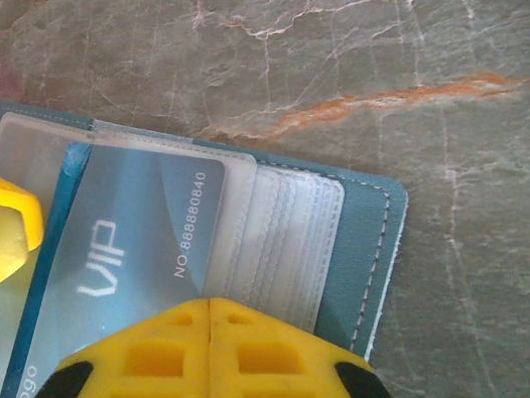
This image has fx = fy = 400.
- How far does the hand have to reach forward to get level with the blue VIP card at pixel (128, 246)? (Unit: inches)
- 0.7 inches.
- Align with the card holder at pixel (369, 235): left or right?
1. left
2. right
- 2
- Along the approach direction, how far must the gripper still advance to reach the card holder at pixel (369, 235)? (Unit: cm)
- 0.5 centimetres.
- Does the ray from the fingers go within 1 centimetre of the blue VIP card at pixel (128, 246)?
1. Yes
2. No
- 2
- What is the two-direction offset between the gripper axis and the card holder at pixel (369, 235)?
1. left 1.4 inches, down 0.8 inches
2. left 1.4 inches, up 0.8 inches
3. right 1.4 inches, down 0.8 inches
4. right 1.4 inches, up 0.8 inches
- 4
